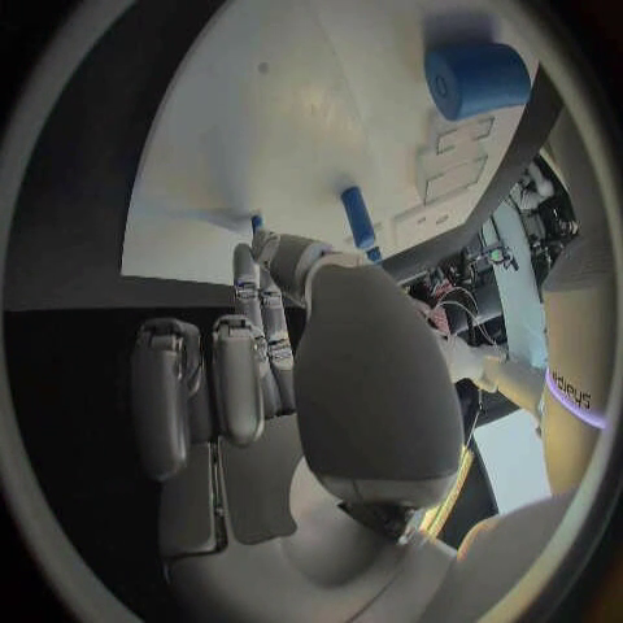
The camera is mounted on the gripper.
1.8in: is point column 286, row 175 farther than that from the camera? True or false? true
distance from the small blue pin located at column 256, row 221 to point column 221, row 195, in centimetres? My estimate is 2.9cm.
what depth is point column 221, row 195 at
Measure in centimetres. 9.7cm, roughly.
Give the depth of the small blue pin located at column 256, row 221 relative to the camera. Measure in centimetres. 11.6cm or so.
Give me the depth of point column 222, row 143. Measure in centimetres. The camera is 6.8cm from point column 222, row 143.
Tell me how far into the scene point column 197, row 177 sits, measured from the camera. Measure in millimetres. Maybe 78mm.
